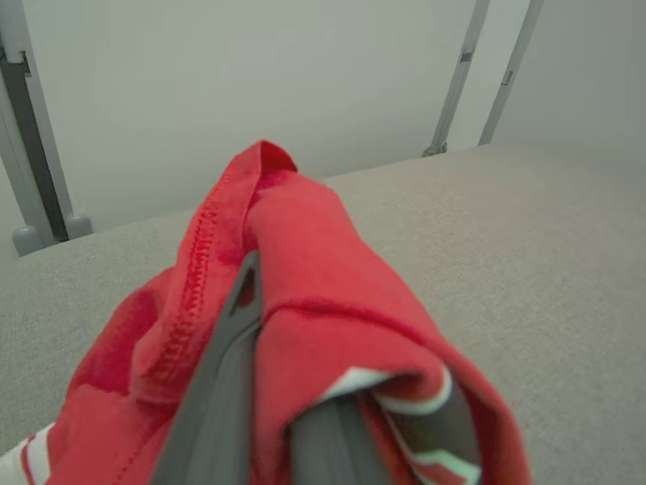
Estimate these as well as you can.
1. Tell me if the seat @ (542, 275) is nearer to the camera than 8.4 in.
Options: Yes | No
No
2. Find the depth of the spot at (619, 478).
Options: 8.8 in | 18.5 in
8.8 in
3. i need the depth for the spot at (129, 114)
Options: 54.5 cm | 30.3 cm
54.5 cm
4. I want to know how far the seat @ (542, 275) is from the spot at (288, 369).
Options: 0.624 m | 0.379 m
0.379 m
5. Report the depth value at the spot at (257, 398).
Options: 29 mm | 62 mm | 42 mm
62 mm
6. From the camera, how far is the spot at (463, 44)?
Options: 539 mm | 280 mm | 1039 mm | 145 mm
1039 mm
